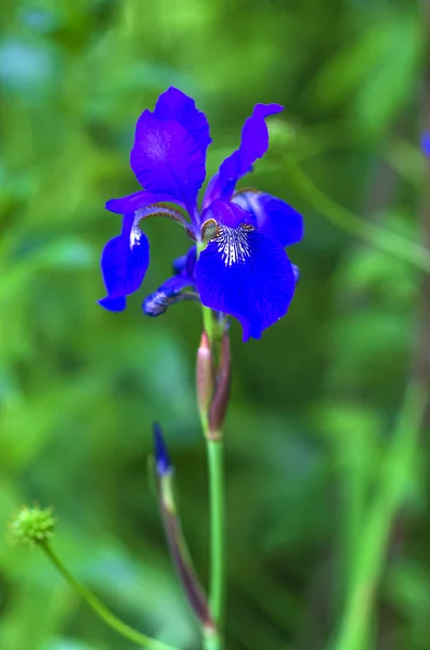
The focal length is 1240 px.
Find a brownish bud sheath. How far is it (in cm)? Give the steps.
Position in the image: (221, 390)
Edges: (215, 438), (227, 334)
Size in pixels = √((227 - 215)² + (438 - 334)²) = 105 px
Actual size ≈ 3.4 cm
Distance from the camera = focal length · actual size / size in pixels = 1240 · 3.4 / 105 = 40.2 cm
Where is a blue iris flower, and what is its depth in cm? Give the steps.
Position in the image: (215, 229)
Edges: (158, 99), (253, 337)
Size in pixels = √((253 - 158)² + (337 - 99)²) = 256 px
Actual size ≈ 8.0 cm
Distance from the camera = focal length · actual size / size in pixels = 1240 · 8.0 / 256 = 38.8 cm
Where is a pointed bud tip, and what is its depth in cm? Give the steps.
Position in the image: (160, 452)
Edges: (155, 423), (165, 475)
Size in pixels = √((165 - 155)² + (475 - 423)²) = 53 px
Actual size ≈ 1.8 cm
Distance from the camera = focal length · actual size / size in pixels = 1240 · 1.8 / 53 = 42.1 cm
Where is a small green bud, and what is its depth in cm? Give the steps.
Position in the image: (33, 525)
Edges: (11, 534), (54, 517)
Size in pixels = √((54 - 11)² + (534 - 517)²) = 46 px
Actual size ≈ 1.5 cm
Distance from the camera = focal length · actual size / size in pixels = 1240 · 1.5 / 46 = 40.4 cm
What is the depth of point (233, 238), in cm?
38.5
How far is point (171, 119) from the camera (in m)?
0.38
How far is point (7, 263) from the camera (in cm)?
52.7
